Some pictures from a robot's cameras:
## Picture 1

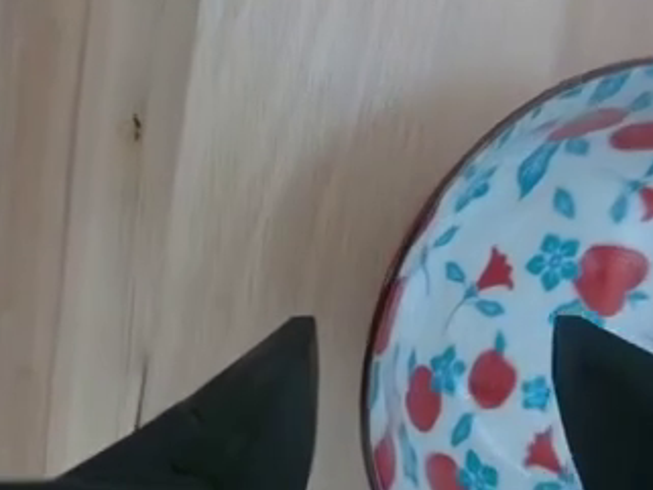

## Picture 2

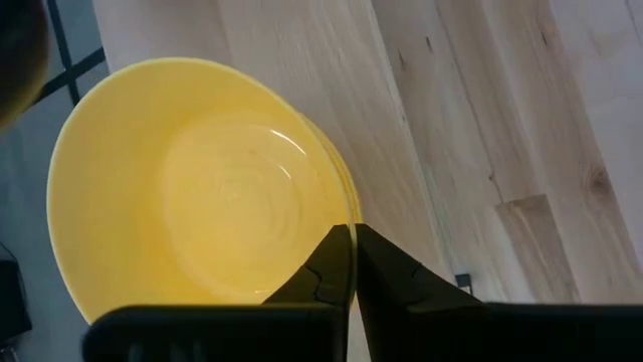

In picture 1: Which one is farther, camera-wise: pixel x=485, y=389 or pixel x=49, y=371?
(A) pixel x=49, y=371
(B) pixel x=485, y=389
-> A
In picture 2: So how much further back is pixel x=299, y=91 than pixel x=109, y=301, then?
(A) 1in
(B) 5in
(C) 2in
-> C
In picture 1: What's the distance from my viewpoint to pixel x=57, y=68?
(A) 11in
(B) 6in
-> A
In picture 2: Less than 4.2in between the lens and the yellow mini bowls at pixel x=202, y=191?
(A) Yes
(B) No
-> B
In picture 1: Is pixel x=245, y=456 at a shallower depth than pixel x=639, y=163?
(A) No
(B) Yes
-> B
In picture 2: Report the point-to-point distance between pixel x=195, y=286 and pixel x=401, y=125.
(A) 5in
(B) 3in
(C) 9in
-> A
